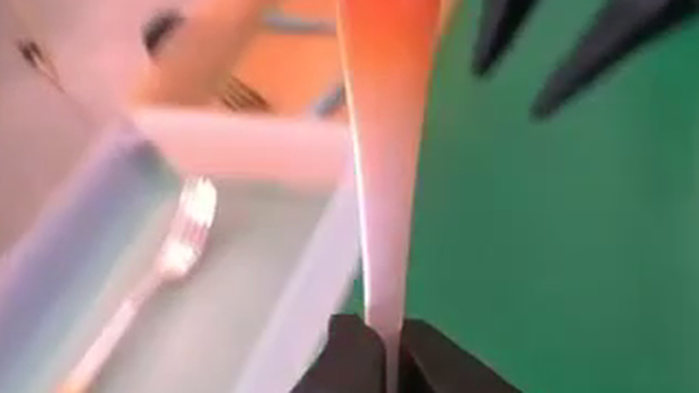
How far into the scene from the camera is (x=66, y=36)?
2565 millimetres

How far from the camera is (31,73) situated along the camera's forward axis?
96.24 inches

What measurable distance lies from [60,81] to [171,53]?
2.021 meters

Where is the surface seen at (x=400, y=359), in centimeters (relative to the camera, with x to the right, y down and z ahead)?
(0.7, 2.1, 9.2)

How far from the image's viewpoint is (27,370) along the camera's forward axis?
421 mm

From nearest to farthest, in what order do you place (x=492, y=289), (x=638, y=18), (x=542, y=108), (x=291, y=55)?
(x=638, y=18), (x=542, y=108), (x=492, y=289), (x=291, y=55)

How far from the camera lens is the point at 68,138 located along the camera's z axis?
6.974 feet

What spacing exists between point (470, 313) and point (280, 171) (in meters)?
0.155

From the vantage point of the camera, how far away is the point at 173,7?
2.507 metres

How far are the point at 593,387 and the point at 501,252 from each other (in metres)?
0.094

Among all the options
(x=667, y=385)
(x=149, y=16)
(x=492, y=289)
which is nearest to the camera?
(x=667, y=385)

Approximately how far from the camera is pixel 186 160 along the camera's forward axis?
1.603ft

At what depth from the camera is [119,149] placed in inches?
18.64

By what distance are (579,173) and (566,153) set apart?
0.061 feet

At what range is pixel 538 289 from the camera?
383mm

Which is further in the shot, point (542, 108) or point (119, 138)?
point (119, 138)

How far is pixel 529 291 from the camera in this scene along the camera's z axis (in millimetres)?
384

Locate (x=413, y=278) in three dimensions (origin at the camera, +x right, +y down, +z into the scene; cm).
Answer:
(3.7, 4.8, 40.8)

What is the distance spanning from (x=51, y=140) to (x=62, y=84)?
0.286m

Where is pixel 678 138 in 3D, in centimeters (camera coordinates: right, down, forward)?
(19.5, -3.4, 42.8)

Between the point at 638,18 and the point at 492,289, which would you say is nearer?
the point at 638,18

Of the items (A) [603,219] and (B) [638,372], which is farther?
(A) [603,219]

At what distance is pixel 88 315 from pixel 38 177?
68.94 inches
